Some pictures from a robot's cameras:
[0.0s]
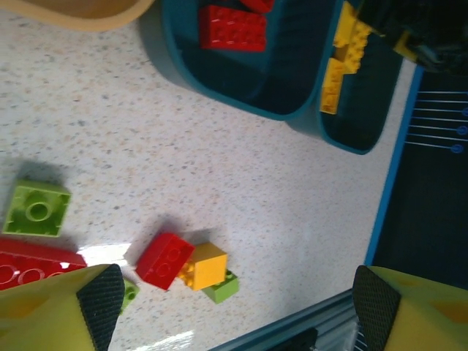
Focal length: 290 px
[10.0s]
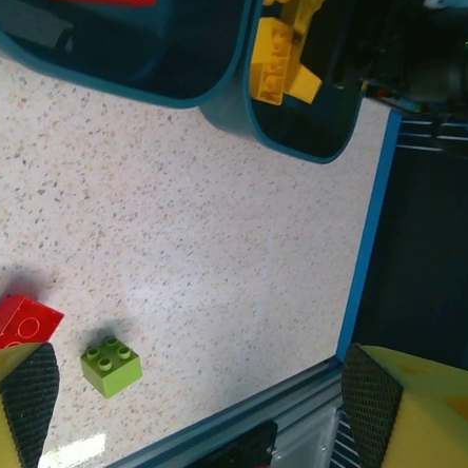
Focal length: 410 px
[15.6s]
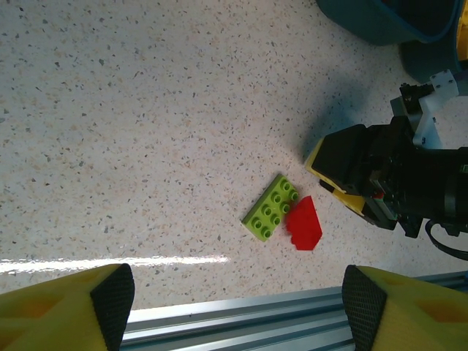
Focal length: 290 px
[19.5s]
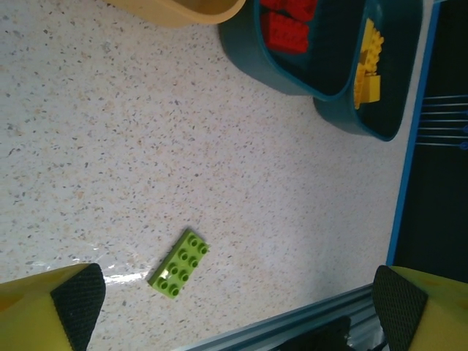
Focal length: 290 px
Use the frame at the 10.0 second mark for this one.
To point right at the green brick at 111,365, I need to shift 0.061 meters left and 0.149 meters down.
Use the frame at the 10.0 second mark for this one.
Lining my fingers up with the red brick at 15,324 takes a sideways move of 0.106 meters left.
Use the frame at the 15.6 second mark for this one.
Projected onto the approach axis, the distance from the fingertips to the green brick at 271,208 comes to 0.167 meters.
